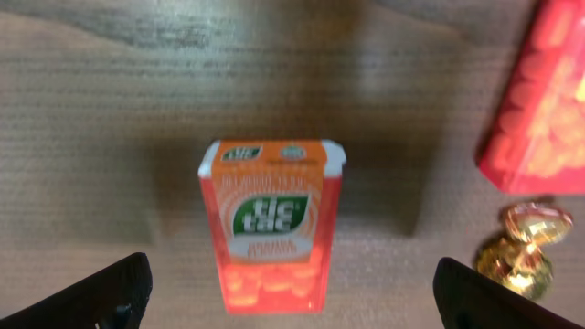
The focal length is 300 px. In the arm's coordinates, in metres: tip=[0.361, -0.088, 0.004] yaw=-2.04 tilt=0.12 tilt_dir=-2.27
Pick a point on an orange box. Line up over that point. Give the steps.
Orange box: at (271, 229)
Where the gripper would land: (286, 274)
Gap right in the image ≈ -0.004 m
Gap up in the image ≈ 0.021 m
Image right, in the arm's axes = (cos(yaw), sin(yaw)) = (cos(-2.04), sin(-2.04)) = (-0.452, -0.892)
Image up, in the arm's axes = (-sin(yaw), cos(yaw)) = (0.892, -0.452)
Move = gap right × image right + gap up × image up = -0.004 × (-0.452, -0.892) + 0.021 × (0.892, -0.452) = (0.021, -0.006) m
Goal = tip + move = (0.361, -0.088) + (0.021, -0.006) = (0.382, -0.094) m
Distance to move = √(0.021² + (-0.006)²) = 0.022 m
Lined up already (within 0.02 m)? 0.022 ≥ 0.02, so no
